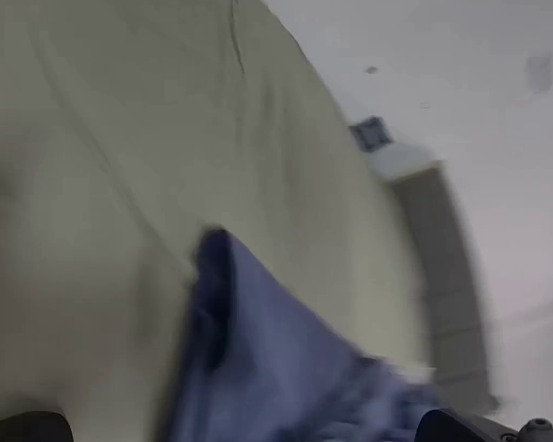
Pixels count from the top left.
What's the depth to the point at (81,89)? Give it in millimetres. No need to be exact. 130 mm
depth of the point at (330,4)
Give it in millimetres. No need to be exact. 880 mm
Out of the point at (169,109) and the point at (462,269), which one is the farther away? The point at (462,269)
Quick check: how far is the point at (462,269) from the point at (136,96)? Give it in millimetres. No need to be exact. 1233 mm
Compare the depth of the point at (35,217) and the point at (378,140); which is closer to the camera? The point at (35,217)
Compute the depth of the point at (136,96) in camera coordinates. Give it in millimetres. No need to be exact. 161 mm
